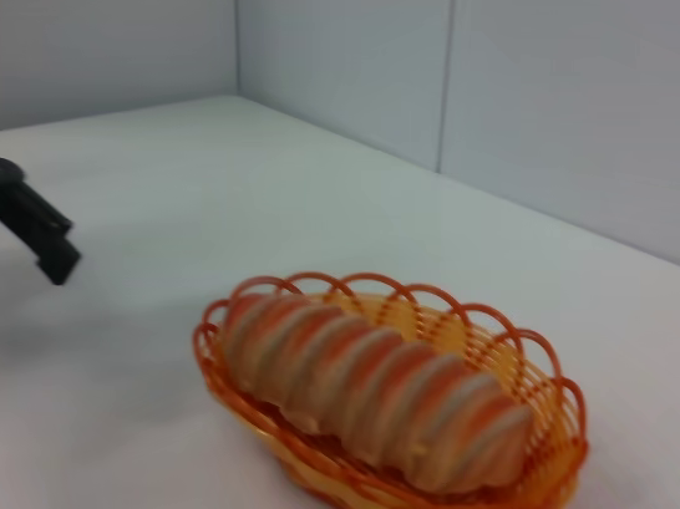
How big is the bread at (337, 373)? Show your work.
Physical size ~ 14.3 cm
Opposite edges: (225, 319), (522, 463)
Size in pixels = sqrt((522 - 225)**2 + (463 - 319)**2) = 330 px
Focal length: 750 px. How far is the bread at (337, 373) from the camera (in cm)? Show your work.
Depth = focal length * physical size / size in pixels = 750 * 14.3 / 330 = 32.5 cm
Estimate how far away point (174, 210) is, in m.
0.633
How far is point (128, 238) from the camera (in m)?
0.583
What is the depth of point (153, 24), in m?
0.940
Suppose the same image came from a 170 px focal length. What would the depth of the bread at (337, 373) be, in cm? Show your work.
Depth = focal length * physical size / size in pixels = 170 * 14.3 / 330 = 7.4 cm
